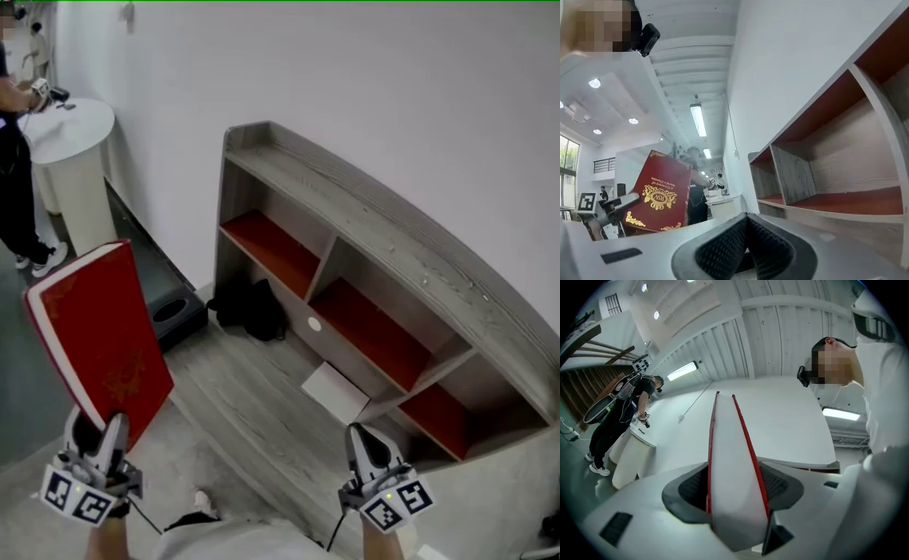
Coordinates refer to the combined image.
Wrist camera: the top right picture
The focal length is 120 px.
1. Give me the depth of the book at (x=660, y=194). Round it.
33 centimeters
2. Work out how far pixel (x=713, y=72) is from the camera's viewpoint. Round it.
186 centimeters
3. I want to know how far pixel (x=815, y=114) is from the camera. Round it.
24 centimeters
4. Looking at this photo, what's the depth of pixel (x=730, y=49)? Round it.
152 centimeters
